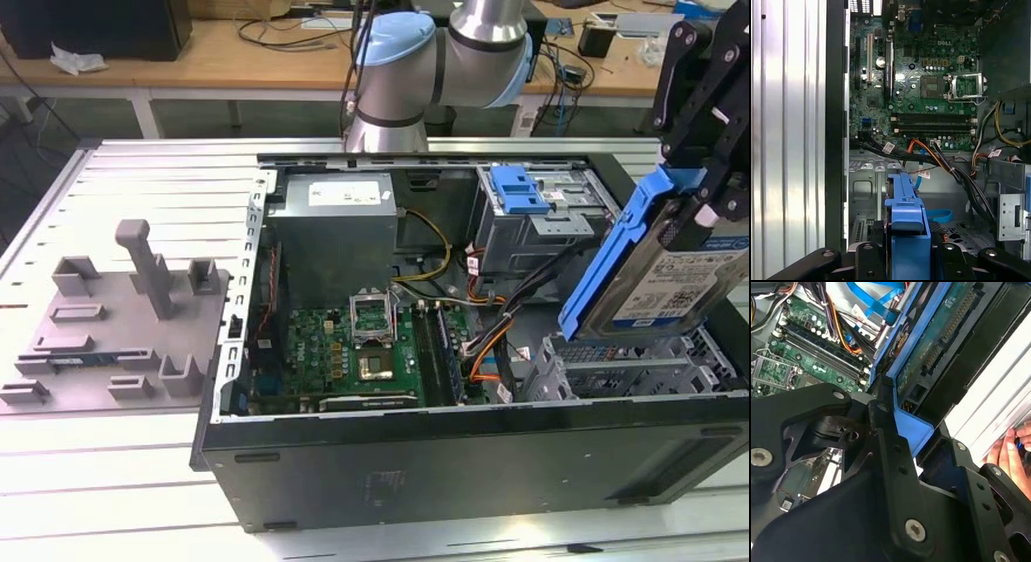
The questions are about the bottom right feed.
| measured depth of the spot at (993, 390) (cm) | 45.3 |
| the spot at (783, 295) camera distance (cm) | 37.0 |
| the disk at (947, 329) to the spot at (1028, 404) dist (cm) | 41.4 |
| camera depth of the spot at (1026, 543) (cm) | 9.7 |
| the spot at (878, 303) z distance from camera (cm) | 22.3 |
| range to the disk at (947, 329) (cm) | 11.5 |
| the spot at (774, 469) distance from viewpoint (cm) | 6.9 |
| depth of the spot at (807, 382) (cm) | 44.5 |
